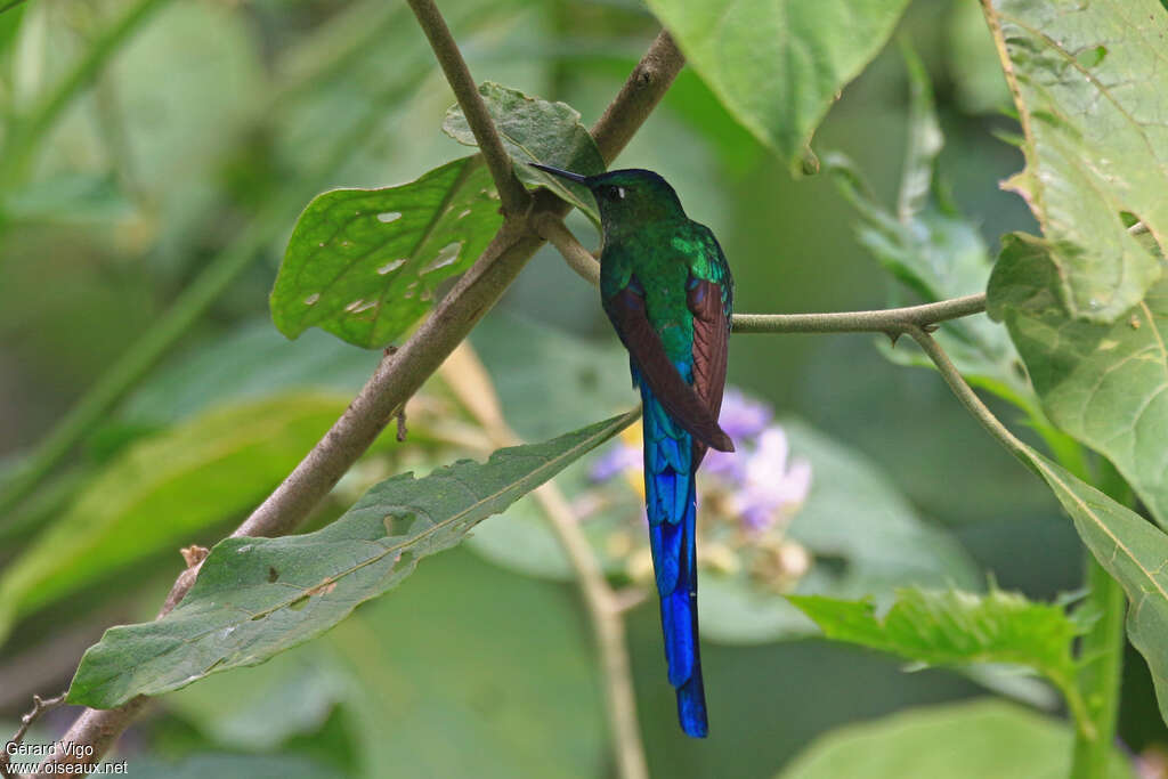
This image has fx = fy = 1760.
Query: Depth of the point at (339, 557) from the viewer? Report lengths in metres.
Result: 0.510m
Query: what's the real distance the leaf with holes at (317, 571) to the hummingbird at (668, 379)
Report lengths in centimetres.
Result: 11.4cm
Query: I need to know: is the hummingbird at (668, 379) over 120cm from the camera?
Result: nope
